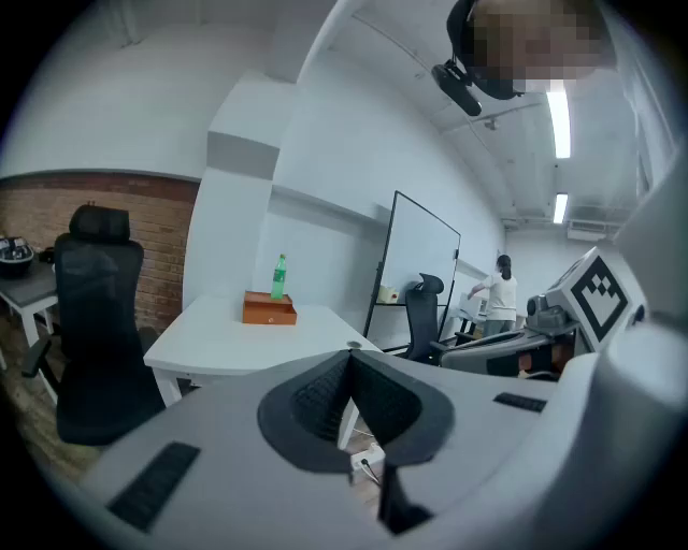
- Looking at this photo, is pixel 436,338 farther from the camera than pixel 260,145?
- Yes.
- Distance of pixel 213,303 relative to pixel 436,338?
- 1766 millimeters.
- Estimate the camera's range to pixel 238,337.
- 490 millimeters.
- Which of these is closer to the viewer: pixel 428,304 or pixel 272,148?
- Pixel 272,148.
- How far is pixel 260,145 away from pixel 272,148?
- 64 millimeters.
